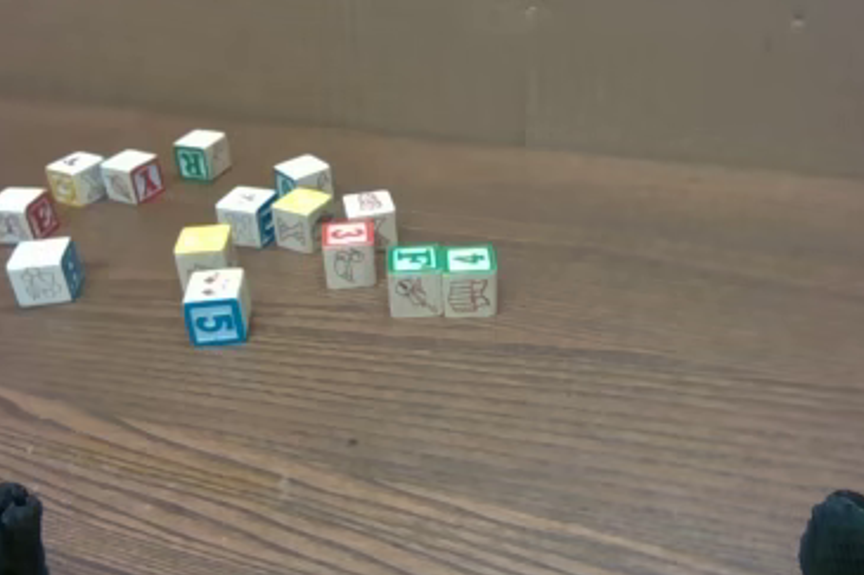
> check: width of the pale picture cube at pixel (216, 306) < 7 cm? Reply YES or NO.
YES.
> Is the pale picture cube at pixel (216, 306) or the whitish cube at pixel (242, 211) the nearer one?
pale picture cube
